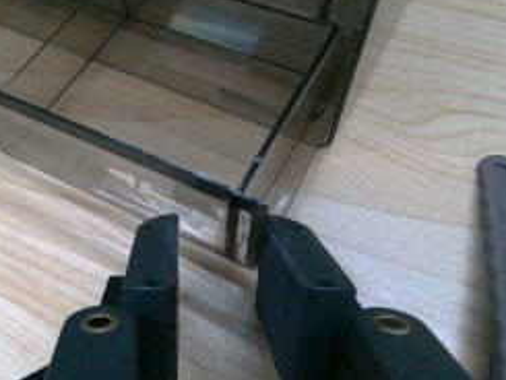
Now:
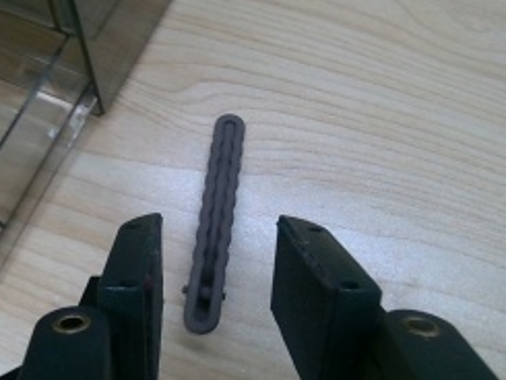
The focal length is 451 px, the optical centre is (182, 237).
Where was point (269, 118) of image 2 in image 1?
out of view
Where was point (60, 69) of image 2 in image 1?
[268, 89]
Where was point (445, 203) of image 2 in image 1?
out of view
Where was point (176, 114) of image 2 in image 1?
[420, 152]
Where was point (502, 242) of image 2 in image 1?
out of view
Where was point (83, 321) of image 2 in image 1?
on the gripper
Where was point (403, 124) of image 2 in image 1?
out of view
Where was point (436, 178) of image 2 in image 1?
out of view
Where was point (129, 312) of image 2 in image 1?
on the gripper
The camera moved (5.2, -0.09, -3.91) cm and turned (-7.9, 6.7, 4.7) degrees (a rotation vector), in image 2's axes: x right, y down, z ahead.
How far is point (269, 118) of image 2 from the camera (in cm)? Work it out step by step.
Match in image 1: out of view, so can't triangulate
Estimated depth ≈ 16.8 cm
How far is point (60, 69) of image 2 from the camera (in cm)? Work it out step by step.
Match in image 1: (268, 89)
Lens distortion: small
Corrected for the turn = (268, 89) rotated by (7.9, -6.7, -4.7) degrees = (202, 14)
Disparity in x = 202 - 60 = 142 px
Pixels from centre = 202 - 182 = 20 px
Depth = (focal length * move right - pixels from centre * move ahead) / disparity = (451 * 5.2 - 20 * (-3.91)) / 142 = (2345.2 - (-78.2)) / 142 = 2423.4 / 142 = 17.1 cm
